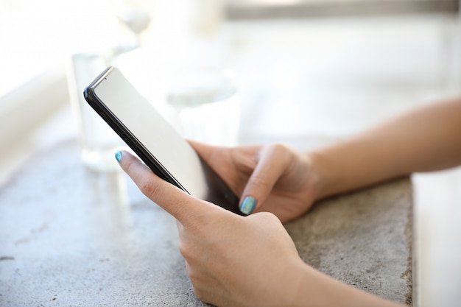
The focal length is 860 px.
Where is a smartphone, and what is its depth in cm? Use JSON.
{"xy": [155, 140], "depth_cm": 57.9}
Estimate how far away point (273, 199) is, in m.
0.642
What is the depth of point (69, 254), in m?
0.622
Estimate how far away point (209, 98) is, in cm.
73.4
